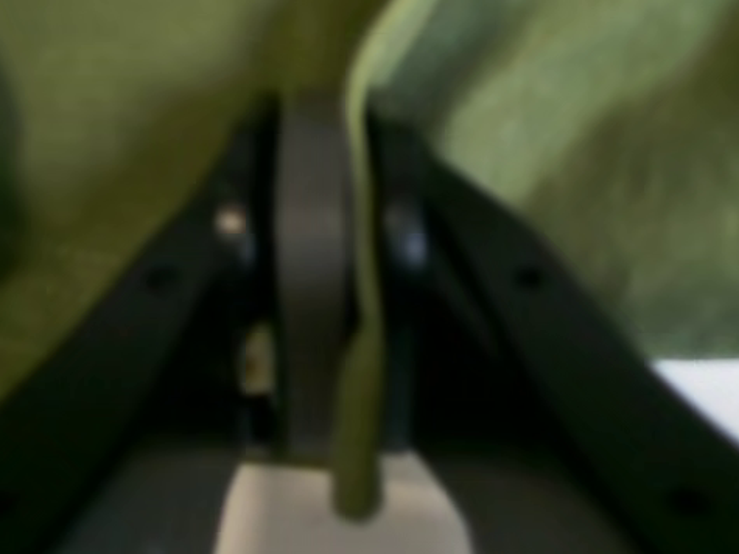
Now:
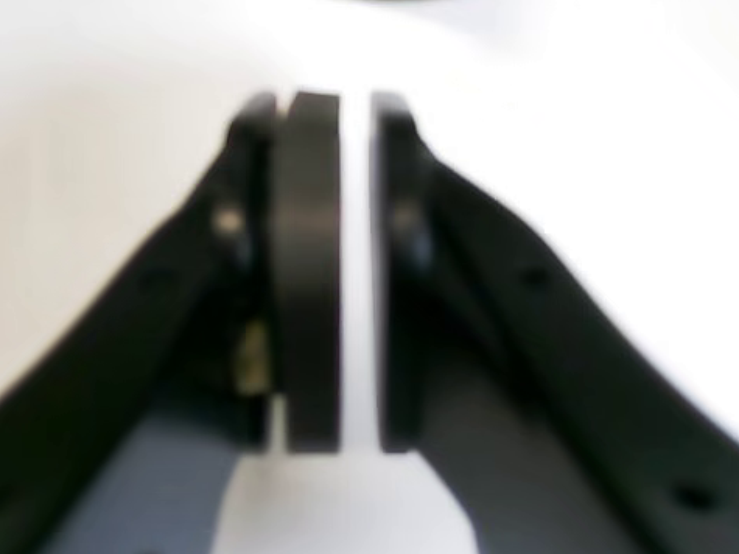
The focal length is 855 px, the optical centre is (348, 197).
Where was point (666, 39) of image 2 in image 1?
hidden
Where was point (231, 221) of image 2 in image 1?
on the gripper
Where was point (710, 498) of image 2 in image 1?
on the gripper
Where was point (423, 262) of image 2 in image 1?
on the gripper
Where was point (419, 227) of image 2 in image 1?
on the gripper
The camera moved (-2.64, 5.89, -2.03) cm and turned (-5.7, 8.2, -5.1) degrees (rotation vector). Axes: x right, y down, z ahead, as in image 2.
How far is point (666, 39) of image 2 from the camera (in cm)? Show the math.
In image 1: hidden, so can't triangulate
Depth by eye ≈ 14.9 cm
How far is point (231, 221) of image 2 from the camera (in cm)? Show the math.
In image 1: it moves with the camera, so can't triangulate
Depth by eye ≈ 9.1 cm
